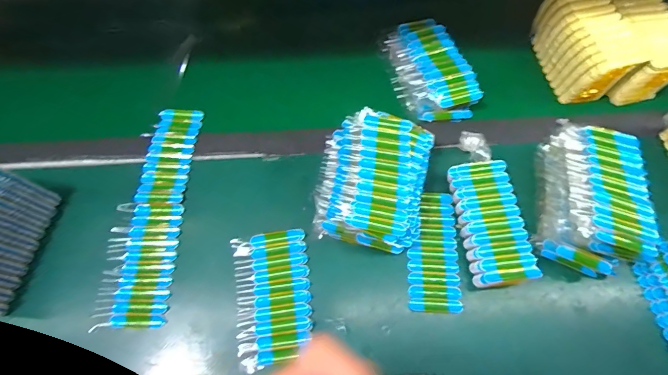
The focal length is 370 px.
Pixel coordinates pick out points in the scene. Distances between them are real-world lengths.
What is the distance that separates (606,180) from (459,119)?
203 millimetres

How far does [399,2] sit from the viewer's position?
100.7 centimetres

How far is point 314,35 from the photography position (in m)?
1.094

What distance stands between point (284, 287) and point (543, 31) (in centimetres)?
56.4

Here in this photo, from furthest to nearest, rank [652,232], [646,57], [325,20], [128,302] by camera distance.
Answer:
[325,20] → [646,57] → [128,302] → [652,232]

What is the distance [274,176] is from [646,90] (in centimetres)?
56.7

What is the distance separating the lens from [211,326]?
0.426 m

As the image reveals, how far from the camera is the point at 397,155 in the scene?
45.2cm

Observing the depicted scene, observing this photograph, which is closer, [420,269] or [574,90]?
[420,269]

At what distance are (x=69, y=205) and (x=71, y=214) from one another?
0.047 ft

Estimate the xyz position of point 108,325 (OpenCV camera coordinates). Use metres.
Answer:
(-0.261, 0.160, 0.424)

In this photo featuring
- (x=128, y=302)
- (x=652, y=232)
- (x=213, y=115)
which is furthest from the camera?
(x=213, y=115)

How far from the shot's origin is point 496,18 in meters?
1.116

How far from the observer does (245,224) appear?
1.591 ft

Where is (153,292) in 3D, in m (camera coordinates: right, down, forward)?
(-0.218, 0.127, 0.442)

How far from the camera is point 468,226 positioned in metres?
0.453

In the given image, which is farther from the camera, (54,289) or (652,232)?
(54,289)

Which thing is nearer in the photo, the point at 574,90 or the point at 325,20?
the point at 574,90

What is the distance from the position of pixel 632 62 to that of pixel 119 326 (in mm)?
747

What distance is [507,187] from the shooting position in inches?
18.39

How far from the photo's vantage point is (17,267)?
0.437 metres

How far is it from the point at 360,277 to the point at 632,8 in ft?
1.859

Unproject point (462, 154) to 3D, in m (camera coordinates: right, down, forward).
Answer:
(0.183, -0.047, 0.521)
